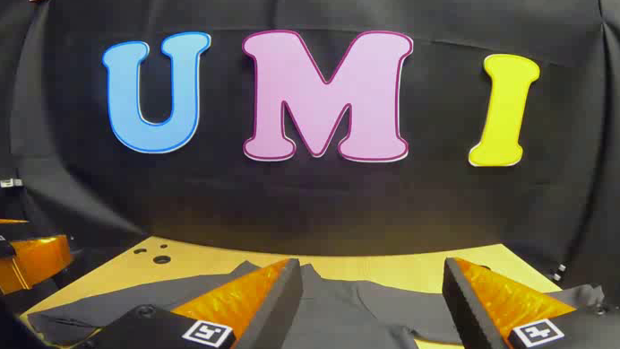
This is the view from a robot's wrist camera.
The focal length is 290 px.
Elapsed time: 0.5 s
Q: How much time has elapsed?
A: 0.5 seconds have elapsed.
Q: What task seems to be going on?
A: Probably folding or arranging clothing
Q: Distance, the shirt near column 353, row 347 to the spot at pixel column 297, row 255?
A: Approximately 40.1 centimeters.
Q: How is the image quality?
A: The image is fairly bright but a little soft, with some fine detail lost.
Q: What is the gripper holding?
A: Nothing that can be seen
